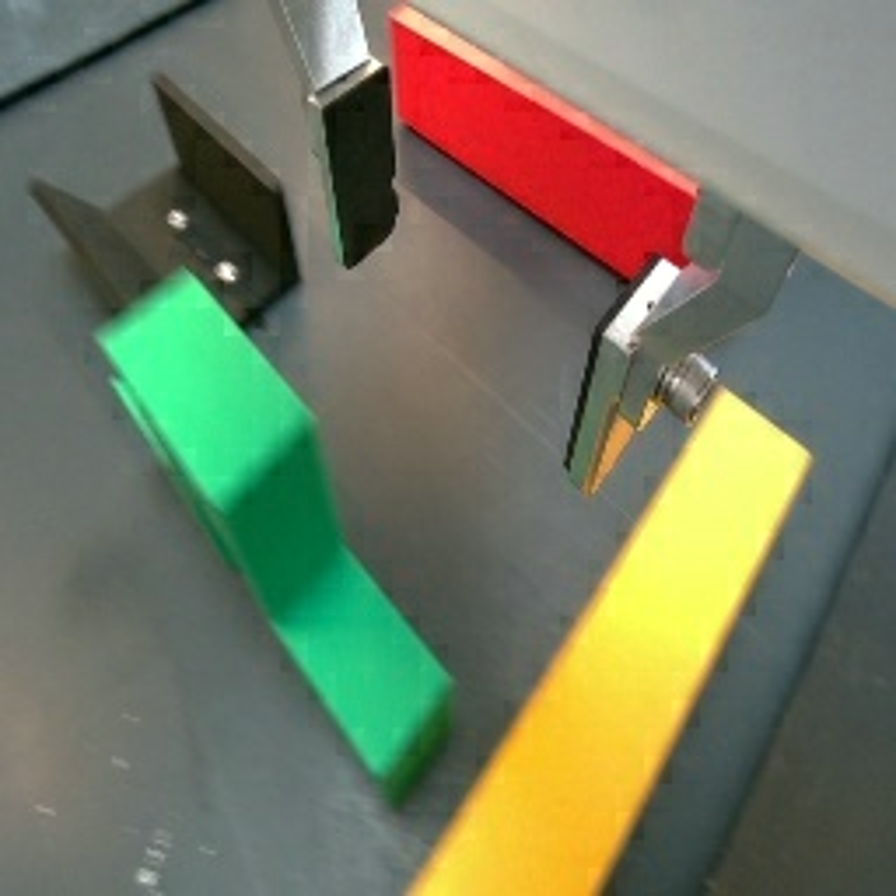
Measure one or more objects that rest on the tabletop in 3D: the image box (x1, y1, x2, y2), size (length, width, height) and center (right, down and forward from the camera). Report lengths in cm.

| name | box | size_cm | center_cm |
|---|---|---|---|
| green block | [98, 273, 452, 802] | [11.4, 3.2, 10.0] | [-4.9, 2.9, 17.7] |

